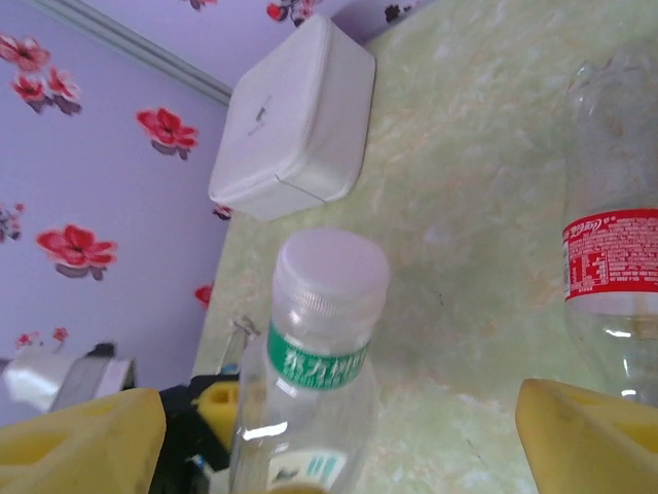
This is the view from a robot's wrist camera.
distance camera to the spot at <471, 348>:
0.321 meters
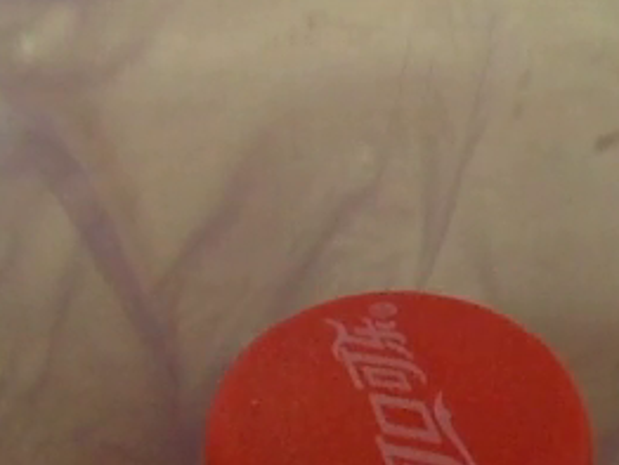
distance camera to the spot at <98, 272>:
0.212 meters
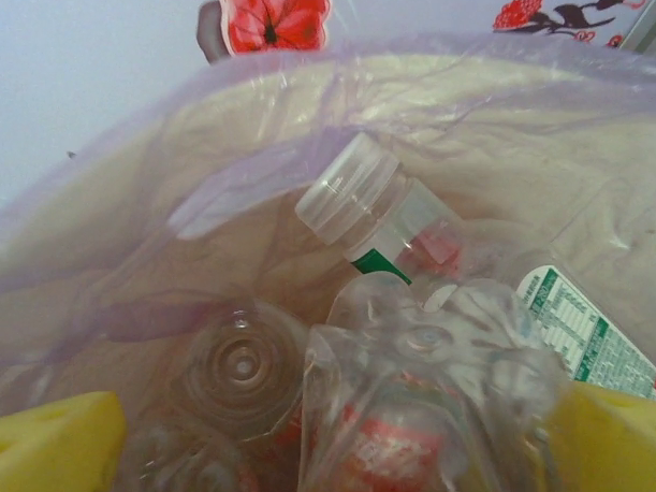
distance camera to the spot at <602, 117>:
0.151 meters
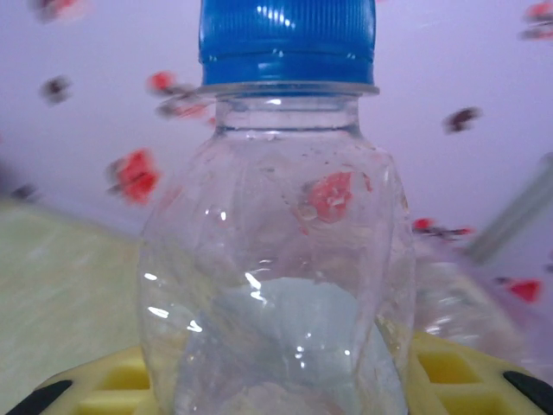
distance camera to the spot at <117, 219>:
0.645 meters
